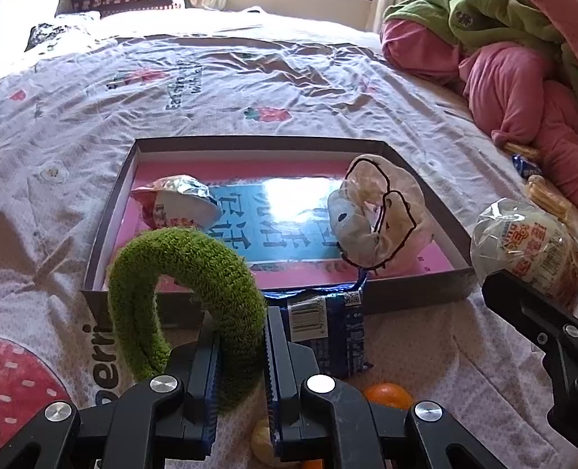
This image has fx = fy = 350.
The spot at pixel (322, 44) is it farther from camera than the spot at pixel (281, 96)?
yes
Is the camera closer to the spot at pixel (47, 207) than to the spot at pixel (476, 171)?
yes
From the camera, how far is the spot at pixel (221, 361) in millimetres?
102mm
